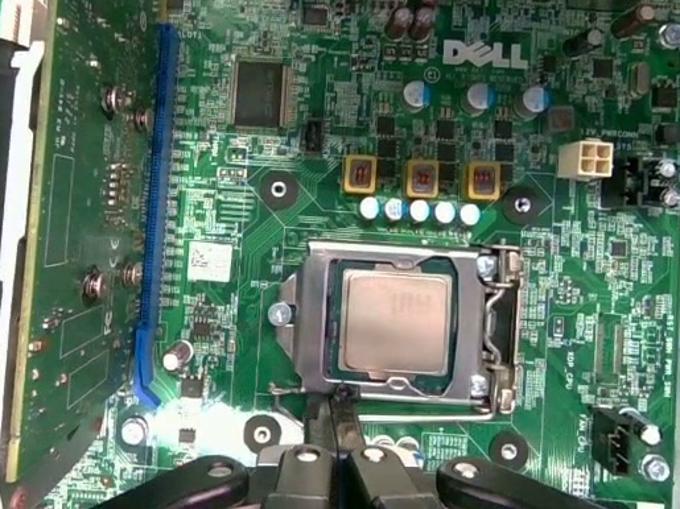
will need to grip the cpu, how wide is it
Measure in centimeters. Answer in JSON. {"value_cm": 3.2}
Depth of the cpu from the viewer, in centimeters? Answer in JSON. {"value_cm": 15.5}
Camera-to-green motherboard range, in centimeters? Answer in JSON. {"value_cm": 15.8}
